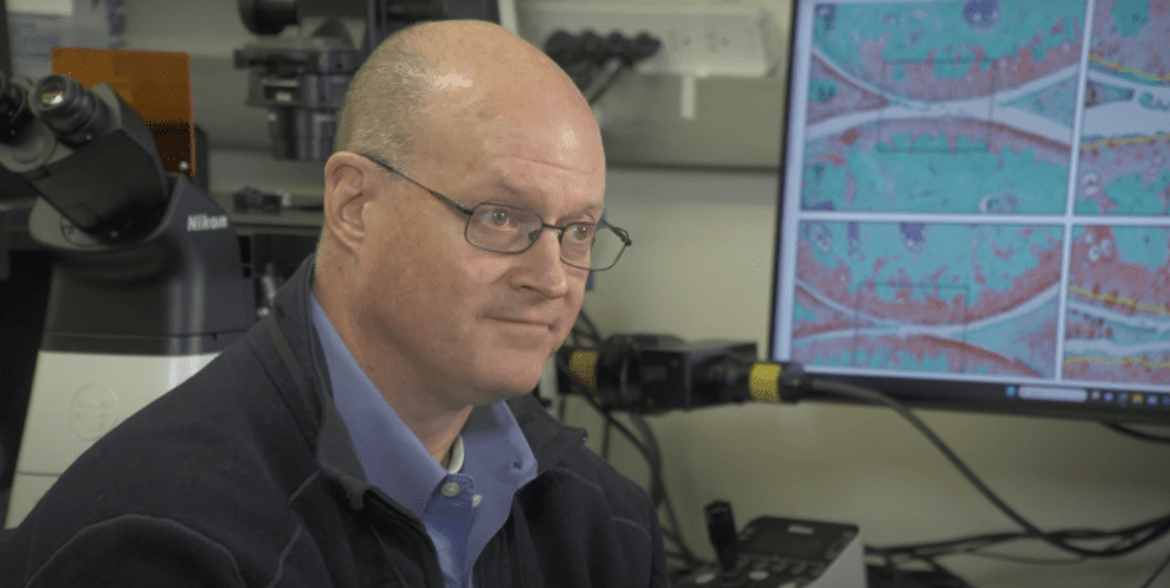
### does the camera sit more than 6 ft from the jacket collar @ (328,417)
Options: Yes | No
No

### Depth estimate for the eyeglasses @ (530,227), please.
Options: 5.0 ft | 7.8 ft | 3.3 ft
3.3 ft

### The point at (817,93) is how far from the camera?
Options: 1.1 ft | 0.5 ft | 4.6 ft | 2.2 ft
4.6 ft

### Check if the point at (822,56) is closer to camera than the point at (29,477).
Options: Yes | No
No

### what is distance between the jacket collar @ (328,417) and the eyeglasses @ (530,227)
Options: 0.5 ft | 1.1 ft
0.5 ft

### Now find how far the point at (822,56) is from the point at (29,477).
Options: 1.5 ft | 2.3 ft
2.3 ft

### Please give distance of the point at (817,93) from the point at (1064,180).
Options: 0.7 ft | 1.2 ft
0.7 ft

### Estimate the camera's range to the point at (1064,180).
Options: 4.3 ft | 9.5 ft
4.3 ft

